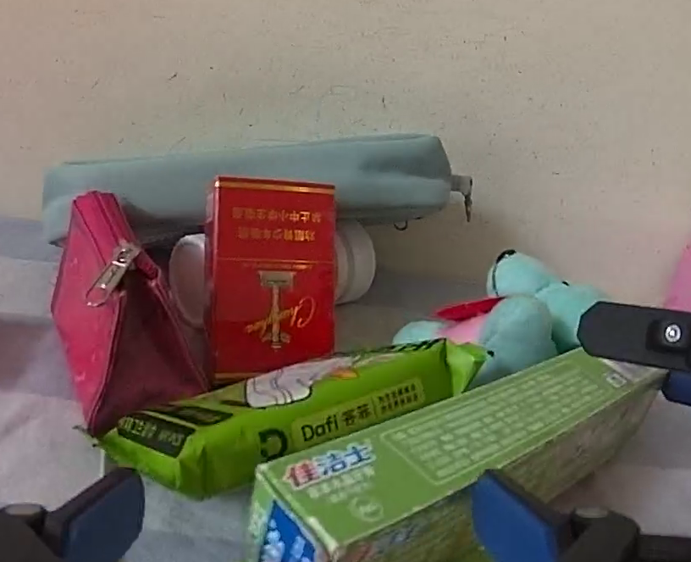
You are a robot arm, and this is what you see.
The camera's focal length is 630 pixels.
What is the true 3D distance from the spot at pixel [166, 339] to the spot at pixel [550, 41]? Roughly is fine.
A straight line from the spot at pixel [166, 339] to the spot at pixel [550, 41] would be 11 inches long.
closer one? the spot at pixel [611, 375] / the spot at pixel [543, 552]
Of the spot at pixel [611, 375] and the spot at pixel [543, 552], the one in front from the camera's view is the spot at pixel [543, 552].
the depth at the spot at pixel [166, 339]? Roughly is fine.
Along the camera's viewing axis, the spot at pixel [166, 339] is 9 inches out.
the depth at the spot at pixel [505, 335]? Roughly is fine.
The image puts the spot at pixel [505, 335] at a depth of 10 inches.
Based on this photo, what's the distance between the spot at pixel [505, 335] and the spot at pixel [611, 375]? Roughly is fine.
Going straight from the spot at pixel [505, 335] to the spot at pixel [611, 375] covers 2 inches.
At what distance from the camera does the spot at pixel [568, 347] appear? Roughly is fine.
As far as I can tell, the spot at pixel [568, 347] is 10 inches from the camera.
Distance of the spot at pixel [550, 41] from the lens? Roughly is fine.
The spot at pixel [550, 41] has a depth from the camera of 14 inches.
does the spot at pixel [475, 421] sit further than 20 inches away from the lens
No.
